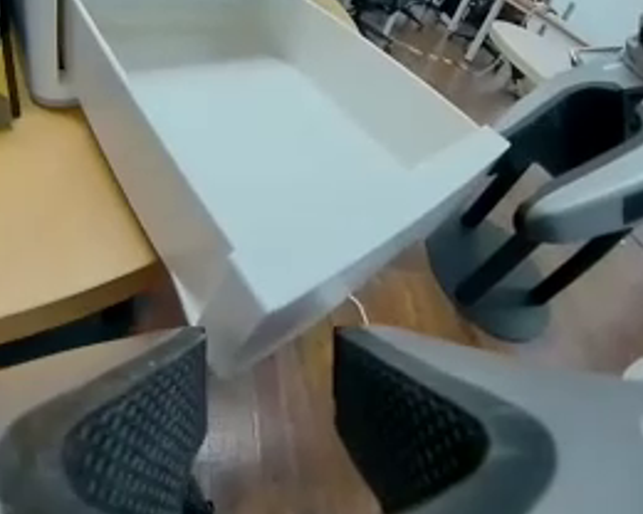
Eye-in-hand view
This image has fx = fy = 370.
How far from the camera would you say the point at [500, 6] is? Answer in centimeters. 268.8 cm
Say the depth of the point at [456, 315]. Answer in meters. 1.254 m
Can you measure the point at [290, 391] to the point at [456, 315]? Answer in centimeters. 61.1 cm
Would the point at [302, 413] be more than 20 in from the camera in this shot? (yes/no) Yes
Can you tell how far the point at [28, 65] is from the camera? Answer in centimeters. 14.6 cm
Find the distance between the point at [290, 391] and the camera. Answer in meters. 0.931 m
